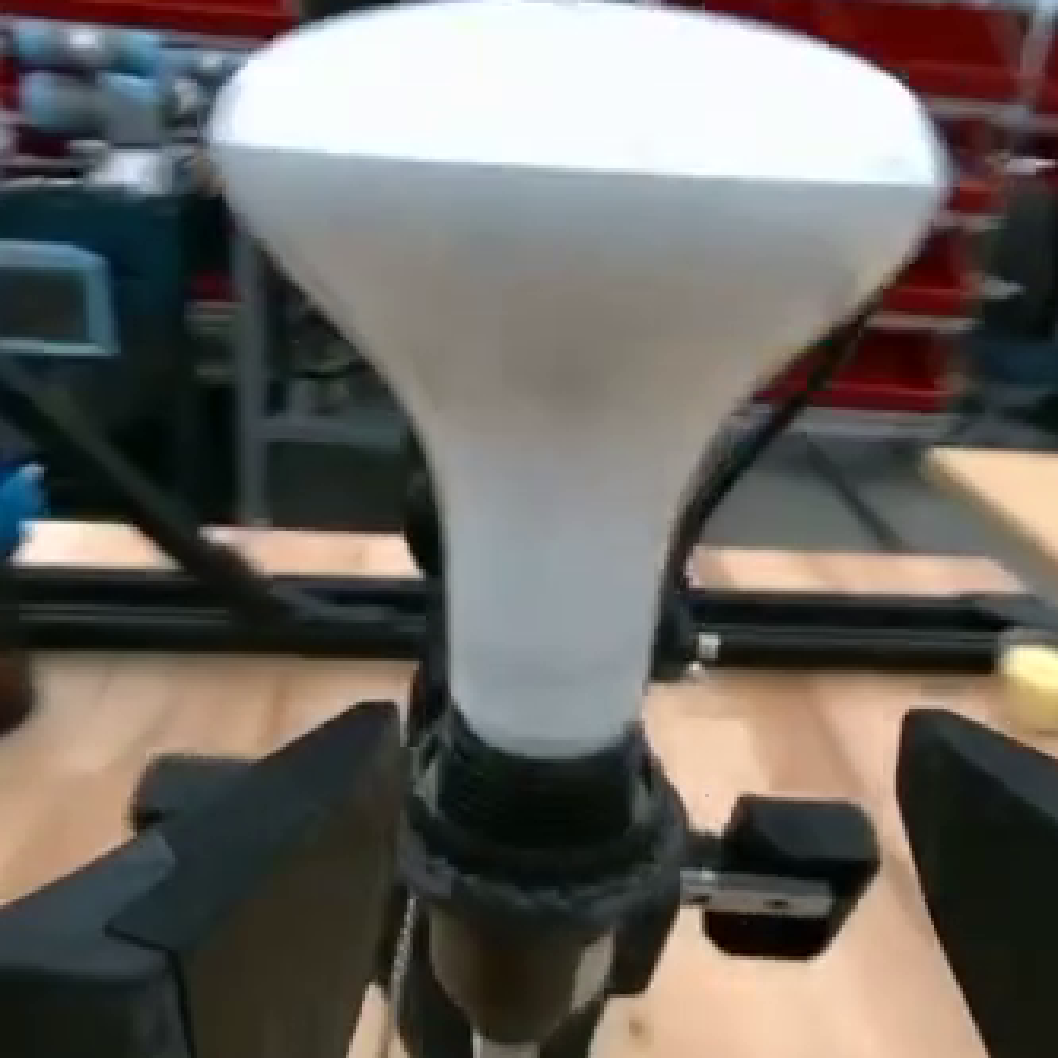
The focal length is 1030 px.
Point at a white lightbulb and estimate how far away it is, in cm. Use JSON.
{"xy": [586, 195], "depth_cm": 10.6}
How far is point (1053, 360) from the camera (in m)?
3.326
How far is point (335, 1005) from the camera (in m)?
0.083
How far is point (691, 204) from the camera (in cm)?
10.6
